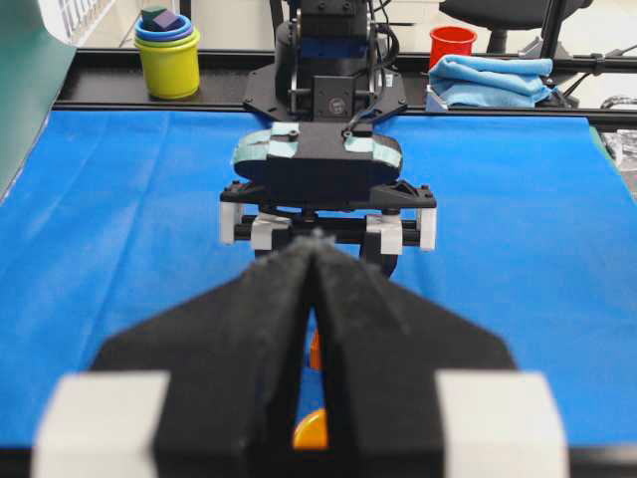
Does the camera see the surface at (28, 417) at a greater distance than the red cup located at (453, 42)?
no
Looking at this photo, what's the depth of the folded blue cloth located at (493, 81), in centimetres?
89.1 centimetres
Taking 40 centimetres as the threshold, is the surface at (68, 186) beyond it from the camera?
yes
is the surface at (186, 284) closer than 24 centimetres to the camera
no
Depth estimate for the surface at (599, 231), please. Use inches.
26.1 inches
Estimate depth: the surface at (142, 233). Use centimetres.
65.0 centimetres
